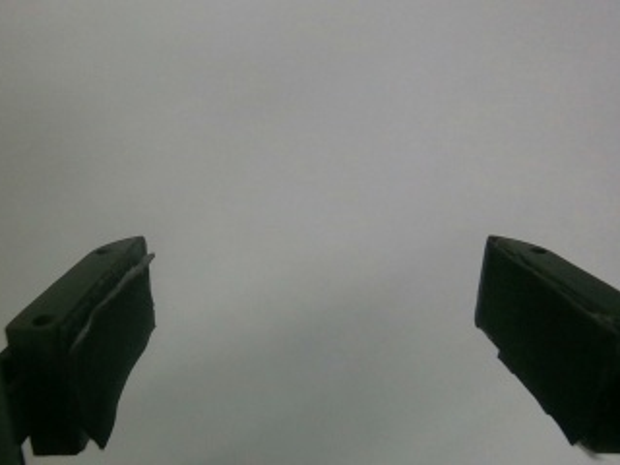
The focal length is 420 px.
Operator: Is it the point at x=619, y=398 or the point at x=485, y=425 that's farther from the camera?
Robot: the point at x=485, y=425
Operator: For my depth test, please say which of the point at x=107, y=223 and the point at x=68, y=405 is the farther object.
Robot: the point at x=107, y=223
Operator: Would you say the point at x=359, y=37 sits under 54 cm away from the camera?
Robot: yes
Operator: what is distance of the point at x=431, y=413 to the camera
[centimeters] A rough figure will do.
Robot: 25 cm
